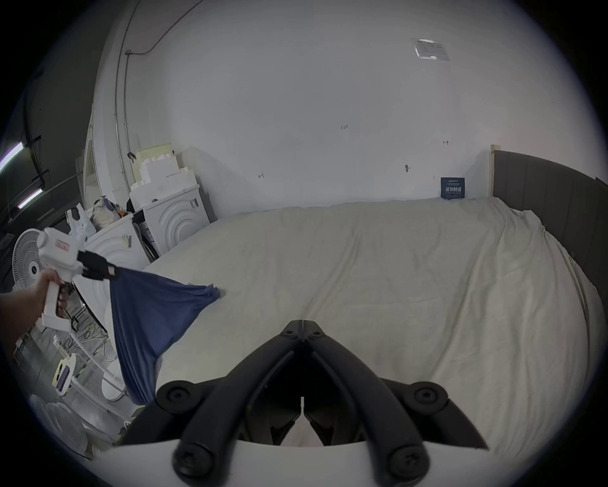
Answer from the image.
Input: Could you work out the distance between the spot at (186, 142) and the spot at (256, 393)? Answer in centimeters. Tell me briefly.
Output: 192.9 cm or so.
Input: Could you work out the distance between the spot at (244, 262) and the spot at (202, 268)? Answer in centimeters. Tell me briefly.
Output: 19.4 cm or so.
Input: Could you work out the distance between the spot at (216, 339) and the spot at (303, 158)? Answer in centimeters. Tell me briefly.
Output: 107.8 cm or so.
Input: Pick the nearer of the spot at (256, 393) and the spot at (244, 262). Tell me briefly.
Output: The closer one is the spot at (256, 393).
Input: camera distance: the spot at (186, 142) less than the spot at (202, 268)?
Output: no
